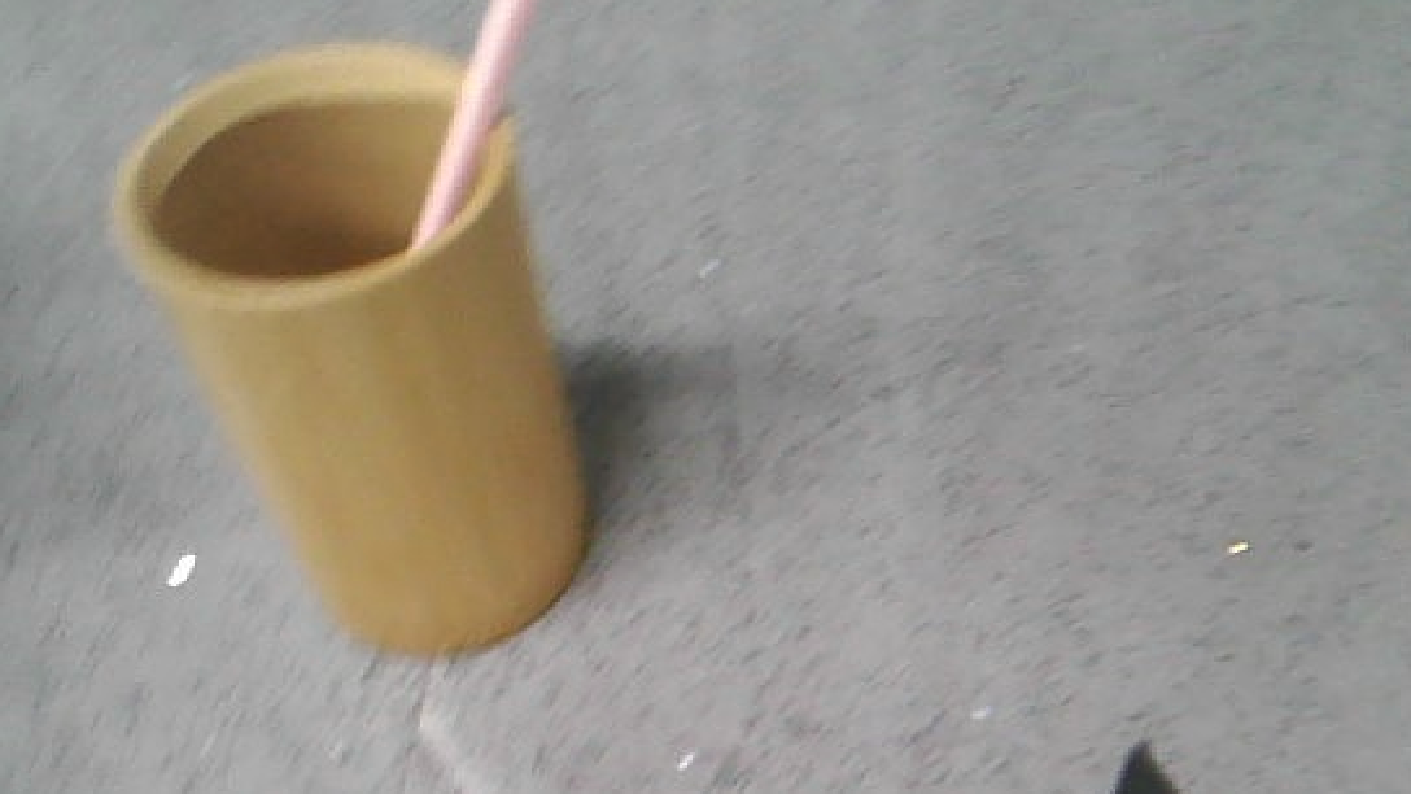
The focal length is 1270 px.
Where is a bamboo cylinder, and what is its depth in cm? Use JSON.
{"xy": [385, 400], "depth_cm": 26.9}
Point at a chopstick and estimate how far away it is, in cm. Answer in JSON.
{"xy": [483, 105], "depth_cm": 26.3}
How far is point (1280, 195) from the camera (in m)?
0.431
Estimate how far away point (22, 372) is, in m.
0.426
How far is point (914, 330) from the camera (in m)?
0.409
